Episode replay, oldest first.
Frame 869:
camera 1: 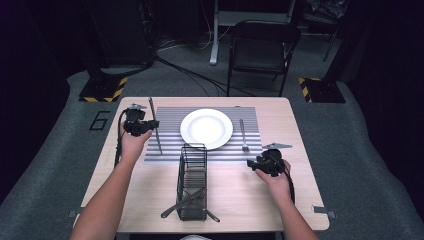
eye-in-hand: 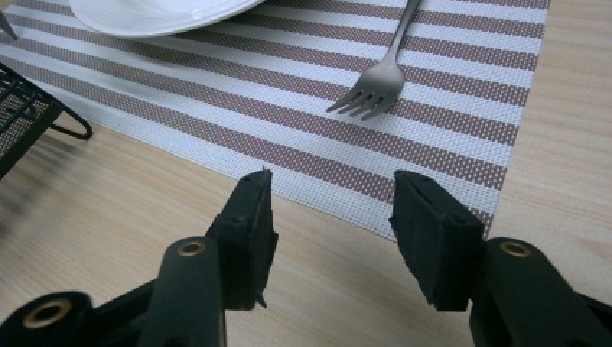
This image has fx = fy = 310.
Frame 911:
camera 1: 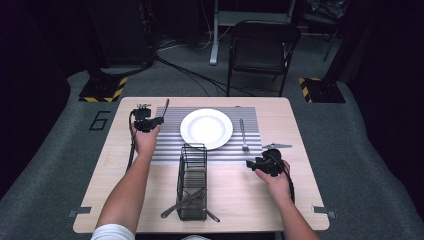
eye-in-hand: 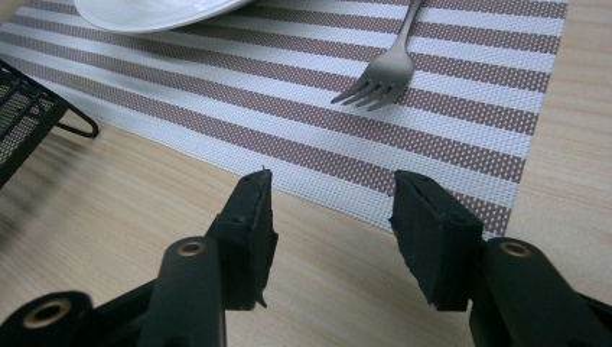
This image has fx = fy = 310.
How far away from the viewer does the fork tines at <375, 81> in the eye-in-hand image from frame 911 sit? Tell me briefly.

Estimated at 6.1 inches.

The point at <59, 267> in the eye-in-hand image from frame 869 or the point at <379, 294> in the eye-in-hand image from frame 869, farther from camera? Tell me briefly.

The point at <59, 267> in the eye-in-hand image from frame 869, I'd say.

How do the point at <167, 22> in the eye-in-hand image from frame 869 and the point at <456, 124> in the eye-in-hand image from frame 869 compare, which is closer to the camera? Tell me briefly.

the point at <456, 124> in the eye-in-hand image from frame 869

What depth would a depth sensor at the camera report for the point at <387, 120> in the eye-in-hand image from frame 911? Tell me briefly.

That's 5.8 inches.

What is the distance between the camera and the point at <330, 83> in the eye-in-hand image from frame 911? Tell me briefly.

Its depth is about 6.6 inches.

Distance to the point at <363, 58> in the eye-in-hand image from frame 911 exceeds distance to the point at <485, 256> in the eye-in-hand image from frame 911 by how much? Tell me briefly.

4.1 inches farther.

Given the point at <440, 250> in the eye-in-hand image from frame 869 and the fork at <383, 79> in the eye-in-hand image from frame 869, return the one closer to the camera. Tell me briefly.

The point at <440, 250> in the eye-in-hand image from frame 869 is in front.

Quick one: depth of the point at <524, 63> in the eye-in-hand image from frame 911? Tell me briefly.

Approximately 5.7 inches.

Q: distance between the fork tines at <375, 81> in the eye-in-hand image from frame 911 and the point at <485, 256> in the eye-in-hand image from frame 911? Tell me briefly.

My estimate is 4.3 inches.

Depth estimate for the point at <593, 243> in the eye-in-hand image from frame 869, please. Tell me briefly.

It's 4.5 inches away.

